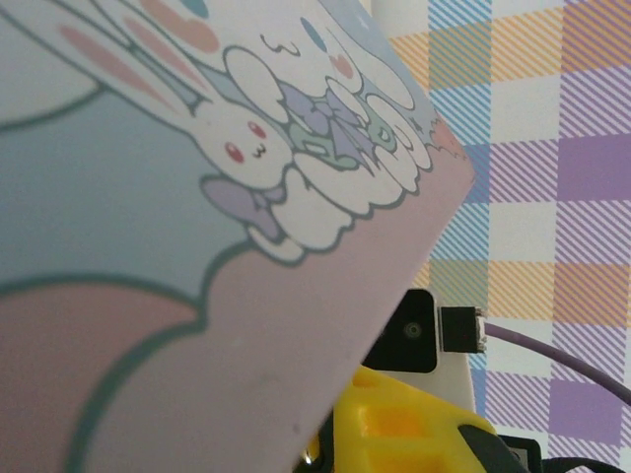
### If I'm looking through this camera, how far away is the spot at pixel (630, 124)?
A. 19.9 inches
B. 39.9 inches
A. 19.9 inches

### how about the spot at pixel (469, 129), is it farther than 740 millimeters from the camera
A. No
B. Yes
A. No

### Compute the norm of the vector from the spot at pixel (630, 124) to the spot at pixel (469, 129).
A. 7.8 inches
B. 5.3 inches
A. 7.8 inches

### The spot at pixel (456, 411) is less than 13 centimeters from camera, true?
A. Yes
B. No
A. Yes

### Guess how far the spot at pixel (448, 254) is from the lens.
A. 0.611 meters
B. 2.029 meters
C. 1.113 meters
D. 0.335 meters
A. 0.611 meters

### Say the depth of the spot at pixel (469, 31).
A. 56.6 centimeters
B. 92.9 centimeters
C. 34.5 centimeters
A. 56.6 centimeters

